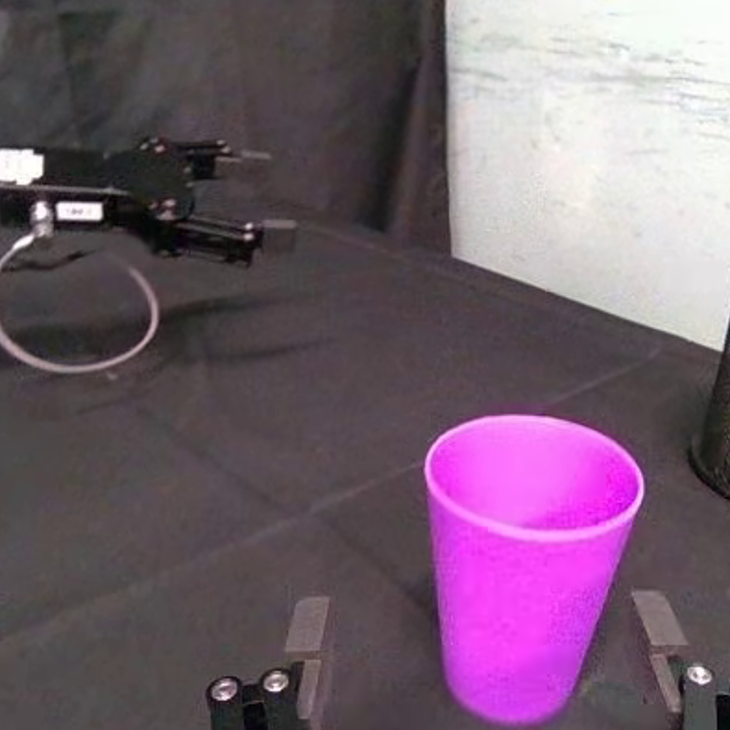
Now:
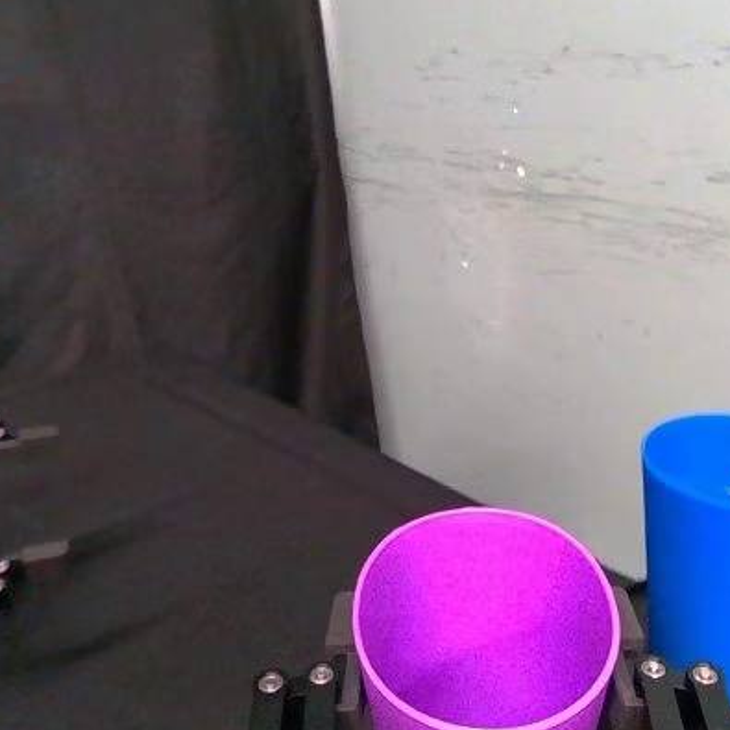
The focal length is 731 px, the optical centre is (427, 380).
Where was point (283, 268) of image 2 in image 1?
[383, 144]
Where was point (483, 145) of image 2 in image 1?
[589, 31]
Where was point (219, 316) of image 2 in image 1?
[323, 179]
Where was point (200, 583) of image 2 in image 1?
[354, 326]
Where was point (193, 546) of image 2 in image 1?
[340, 308]
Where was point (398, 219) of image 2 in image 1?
[494, 107]
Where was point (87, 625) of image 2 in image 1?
[265, 340]
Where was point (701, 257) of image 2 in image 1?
out of view
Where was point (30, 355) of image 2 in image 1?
hidden
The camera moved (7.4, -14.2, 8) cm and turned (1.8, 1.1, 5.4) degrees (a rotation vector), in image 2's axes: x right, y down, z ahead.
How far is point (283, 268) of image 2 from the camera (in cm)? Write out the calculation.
Same point in image 1: (383, 144)
Lens distortion: small
With the camera's turn undone = (383, 144) rotated by (-1.8, -1.1, -5.4) degrees = (349, 175)
Disparity in y = 175 - 268 = -93 px
Pixels from centre = 175 - 380 = -205 px
Depth = (focal length * move down - pixels from centre * move ahead) / disparity = (731 * (-14.2) - (-205) * 8) / (-93) = (-10380.2 - (-1640)) / (-93) = -8740.2 / (-93) = 94.0 cm
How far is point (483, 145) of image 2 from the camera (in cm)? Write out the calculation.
Same point in image 1: (589, 31)
Lens distortion: small
With the camera's turn undone = (589, 31) rotated by (-1.8, -1.1, -5.4) degrees = (540, 47)
Disparity in y = 47 - 145 = -98 px
Pixels from centre = 47 - 380 = -333 px
Depth = (focal length * move down - pixels from centre * move ahead) / disparity = (731 * (-14.2) - (-333) * 8) / (-98) = (-10380.2 - (-2664)) / (-98) = -7716.2 / (-98) = 78.7 cm
